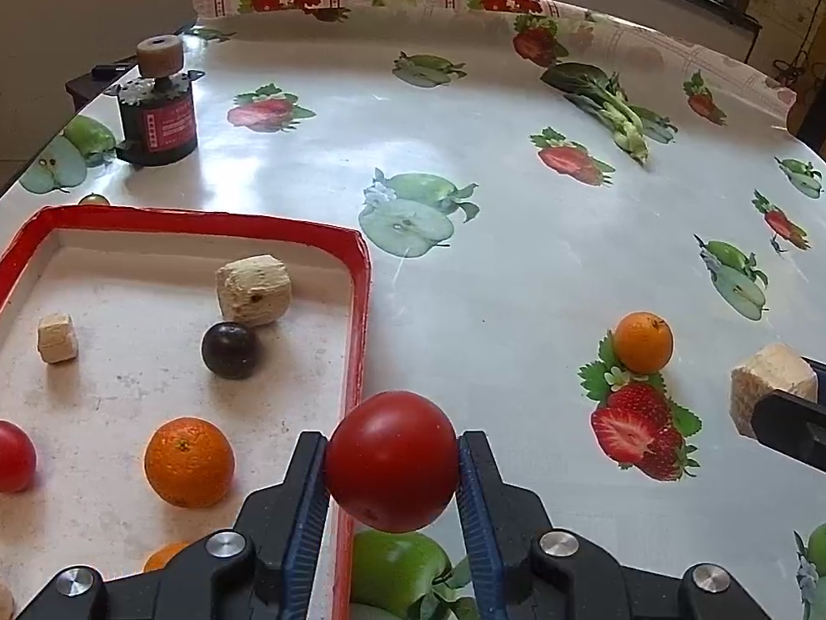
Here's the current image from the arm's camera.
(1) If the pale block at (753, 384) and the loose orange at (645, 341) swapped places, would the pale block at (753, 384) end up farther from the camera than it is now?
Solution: yes
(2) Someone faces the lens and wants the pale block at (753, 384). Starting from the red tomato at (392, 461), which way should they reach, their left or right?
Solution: left
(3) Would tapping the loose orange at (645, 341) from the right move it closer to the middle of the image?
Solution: yes
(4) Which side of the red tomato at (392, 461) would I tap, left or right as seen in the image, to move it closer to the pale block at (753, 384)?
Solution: left
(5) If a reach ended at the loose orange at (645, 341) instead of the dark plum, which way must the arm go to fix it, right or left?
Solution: left
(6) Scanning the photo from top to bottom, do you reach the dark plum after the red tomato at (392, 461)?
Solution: no
